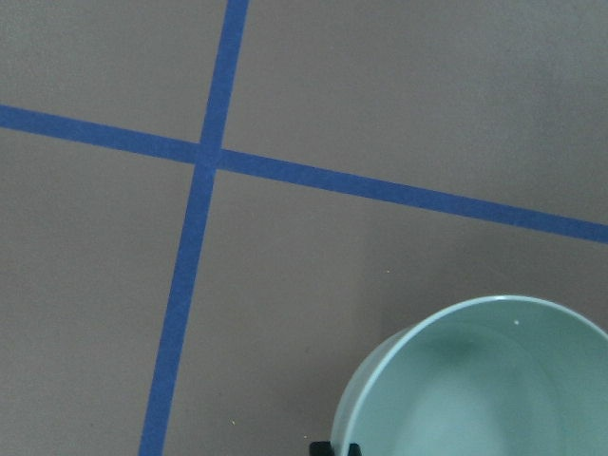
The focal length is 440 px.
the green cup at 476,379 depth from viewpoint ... 207 mm
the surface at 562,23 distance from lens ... 243 mm
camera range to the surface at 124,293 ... 199 mm
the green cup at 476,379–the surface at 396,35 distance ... 175 mm
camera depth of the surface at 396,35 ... 227 mm
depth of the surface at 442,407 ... 207 mm
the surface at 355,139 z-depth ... 220 mm
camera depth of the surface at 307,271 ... 212 mm
